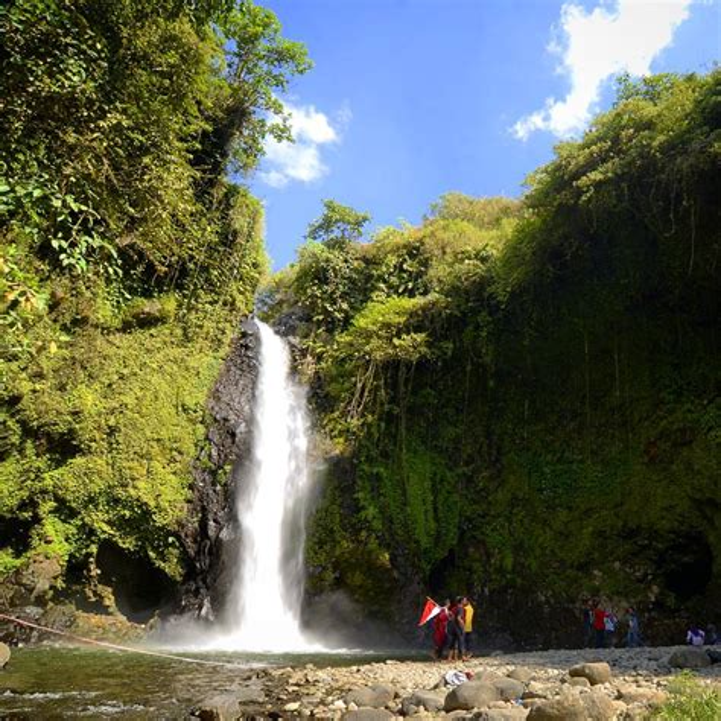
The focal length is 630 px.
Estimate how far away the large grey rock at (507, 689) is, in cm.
684.4
